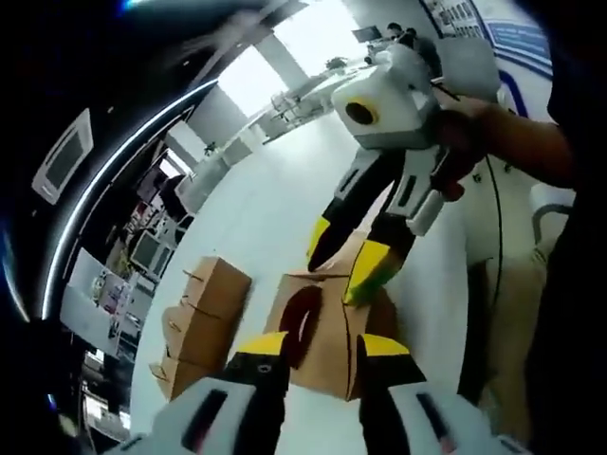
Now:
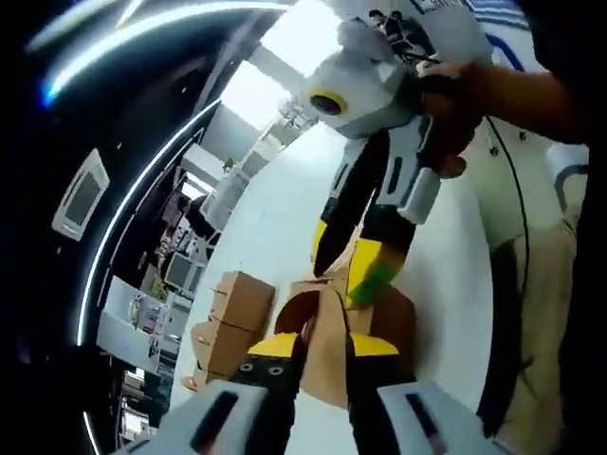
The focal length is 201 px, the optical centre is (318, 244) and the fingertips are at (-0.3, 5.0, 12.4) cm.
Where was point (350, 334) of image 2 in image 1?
[359, 334]
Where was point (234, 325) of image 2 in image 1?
[208, 313]
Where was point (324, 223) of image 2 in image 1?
[327, 221]
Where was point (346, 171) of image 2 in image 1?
[356, 176]
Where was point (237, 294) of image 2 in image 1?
[214, 281]
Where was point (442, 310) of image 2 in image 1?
[421, 316]
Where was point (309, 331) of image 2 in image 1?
[303, 326]
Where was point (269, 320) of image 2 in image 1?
[243, 312]
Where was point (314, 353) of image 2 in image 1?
[306, 346]
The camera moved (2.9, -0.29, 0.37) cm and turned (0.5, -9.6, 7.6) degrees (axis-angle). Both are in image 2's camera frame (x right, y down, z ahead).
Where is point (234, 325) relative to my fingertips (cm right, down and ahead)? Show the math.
In image 1: (208, 313)
Lens distortion: too large to triangulate
Depth: about 31.0 cm
Right of the camera: about -14.8 cm
Down from the camera: about 14.3 cm
From the fingertips = (right, down, depth) - fingertips = (-14.8, 14.3, 31.0) - (-0.3, 5.0, 12.4) = (-14.5, 9.3, 18.6) cm
Would the fingertips close on that exact spot? no
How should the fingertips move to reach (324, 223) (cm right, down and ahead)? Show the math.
In image 1: (327, 221)
Lens distortion: small
With the camera's turn undone = (327, 221) rotated by (-0.5, 9.6, -7.6) degrees = (358, 219)
Disparity in x = 358 - 324 = 34 px
Pixels from centre = 358 - 318 = 40 px
Depth = (focal length * move right - pixels from centre * move ahead) / disparity = (201 * 2.9 - 40 * 0.37) / 34 = (582.9 - 14.8) / 34 = 568.1 / 34 = 16.7 cm
Right of the camera = (x - centre x) * depth / focal length = (324 - 318) * 16.7 / 201 = 0.5 cm
Down from the camera = (y - centre y) * depth / focal length = (223 - 244) * 16.7 / 201 = -1.7 cm
From the fingertips = (right, down, depth) - fingertips = (0.5, -1.7, 16.7) - (-0.3, 5.0, 12.4) = (0.8, -6.7, 4.3) cm
Would the fingertips close on that exact spot? no
